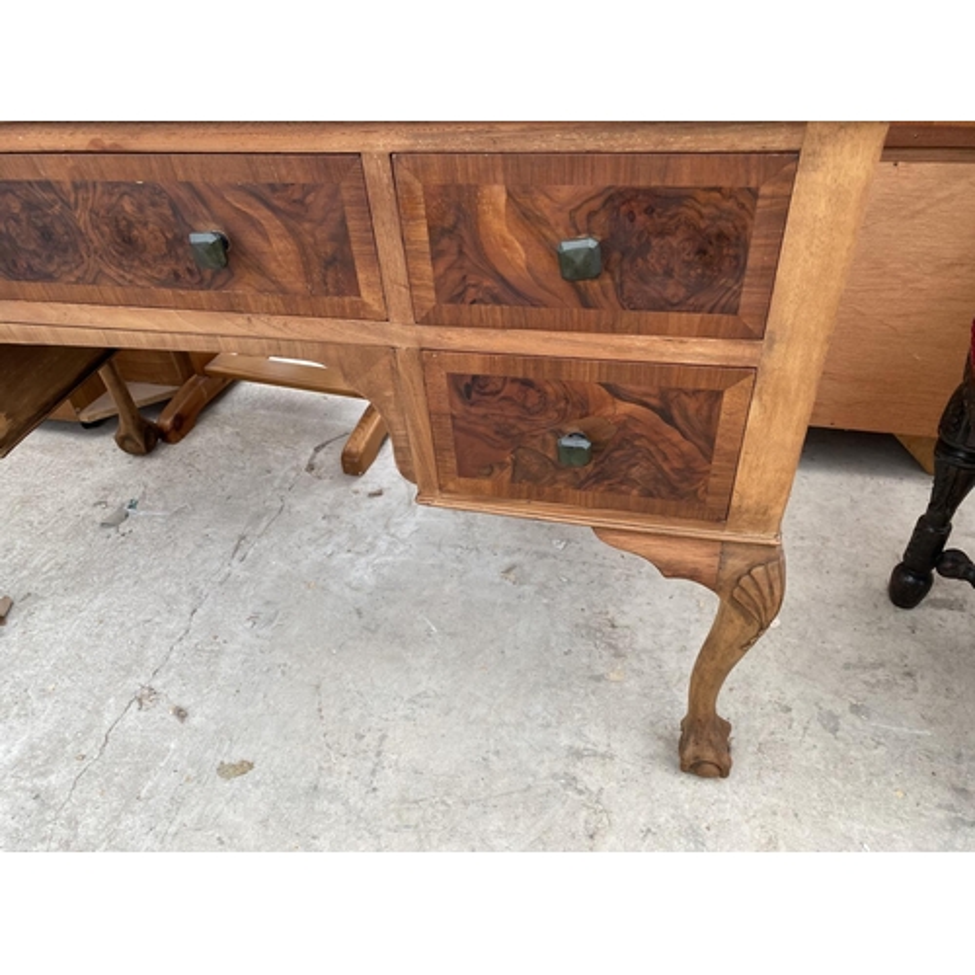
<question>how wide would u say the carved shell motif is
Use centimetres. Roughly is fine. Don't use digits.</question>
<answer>Five centimetres.</answer>
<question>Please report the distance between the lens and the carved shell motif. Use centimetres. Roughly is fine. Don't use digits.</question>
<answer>One hundred twenty-two centimetres.</answer>
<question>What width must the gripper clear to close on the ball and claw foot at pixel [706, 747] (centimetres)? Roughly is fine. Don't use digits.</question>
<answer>Seven centimetres.</answer>
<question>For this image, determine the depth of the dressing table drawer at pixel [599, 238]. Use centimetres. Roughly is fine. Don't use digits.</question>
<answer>One hundred two centimetres.</answer>
